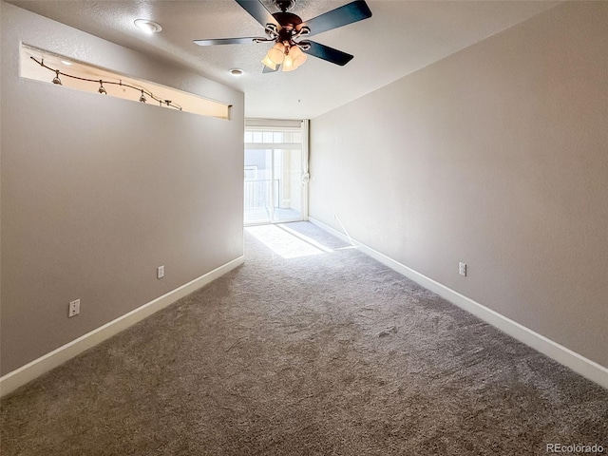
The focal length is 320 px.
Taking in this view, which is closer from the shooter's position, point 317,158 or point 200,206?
point 200,206

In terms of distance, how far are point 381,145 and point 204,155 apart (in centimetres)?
240

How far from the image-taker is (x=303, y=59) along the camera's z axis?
211 centimetres

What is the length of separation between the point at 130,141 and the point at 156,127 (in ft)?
1.08

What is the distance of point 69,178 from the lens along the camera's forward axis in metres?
2.35

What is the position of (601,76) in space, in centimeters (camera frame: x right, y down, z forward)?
(186, -94, 201)

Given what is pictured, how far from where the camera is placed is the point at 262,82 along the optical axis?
3.93m

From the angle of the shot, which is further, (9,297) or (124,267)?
(124,267)

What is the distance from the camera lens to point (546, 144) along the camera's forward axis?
2.36m

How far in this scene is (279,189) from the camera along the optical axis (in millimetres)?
8328

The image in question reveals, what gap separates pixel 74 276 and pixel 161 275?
877 mm

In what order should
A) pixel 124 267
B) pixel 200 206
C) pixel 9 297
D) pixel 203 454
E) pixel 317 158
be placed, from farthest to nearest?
pixel 317 158 → pixel 200 206 → pixel 124 267 → pixel 9 297 → pixel 203 454

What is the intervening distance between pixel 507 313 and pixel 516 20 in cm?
231

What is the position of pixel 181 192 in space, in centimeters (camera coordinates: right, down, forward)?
(-130, -38, 342)

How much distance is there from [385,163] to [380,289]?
1775mm

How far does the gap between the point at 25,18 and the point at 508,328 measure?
4.20 metres

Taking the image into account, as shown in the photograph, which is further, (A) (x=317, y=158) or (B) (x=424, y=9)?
(A) (x=317, y=158)

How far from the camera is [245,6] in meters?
1.76

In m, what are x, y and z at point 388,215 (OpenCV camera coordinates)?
(1.18, -0.18, 4.51)

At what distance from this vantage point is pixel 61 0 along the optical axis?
6.53 feet

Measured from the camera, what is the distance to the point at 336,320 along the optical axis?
3000 millimetres

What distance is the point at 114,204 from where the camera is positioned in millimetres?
2703

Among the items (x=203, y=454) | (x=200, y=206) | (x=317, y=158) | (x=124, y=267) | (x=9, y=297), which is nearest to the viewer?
(x=203, y=454)
